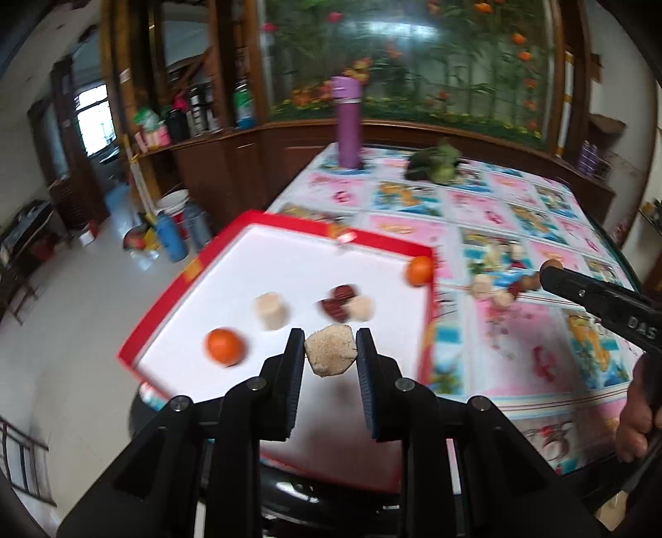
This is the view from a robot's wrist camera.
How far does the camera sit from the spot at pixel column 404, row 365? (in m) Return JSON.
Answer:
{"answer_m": 0.199}
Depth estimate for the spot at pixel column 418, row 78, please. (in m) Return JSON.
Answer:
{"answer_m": 0.989}
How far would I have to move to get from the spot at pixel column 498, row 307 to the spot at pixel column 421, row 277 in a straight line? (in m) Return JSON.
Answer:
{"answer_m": 0.102}
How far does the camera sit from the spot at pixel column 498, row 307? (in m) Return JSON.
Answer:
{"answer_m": 0.240}
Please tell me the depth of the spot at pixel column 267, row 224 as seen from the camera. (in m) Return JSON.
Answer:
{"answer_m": 0.338}
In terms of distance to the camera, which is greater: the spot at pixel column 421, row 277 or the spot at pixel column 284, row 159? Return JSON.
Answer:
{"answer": "spot at pixel column 284, row 159"}
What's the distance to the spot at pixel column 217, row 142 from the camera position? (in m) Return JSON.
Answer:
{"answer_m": 1.197}
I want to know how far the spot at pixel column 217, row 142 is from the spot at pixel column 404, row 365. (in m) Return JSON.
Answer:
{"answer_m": 1.455}
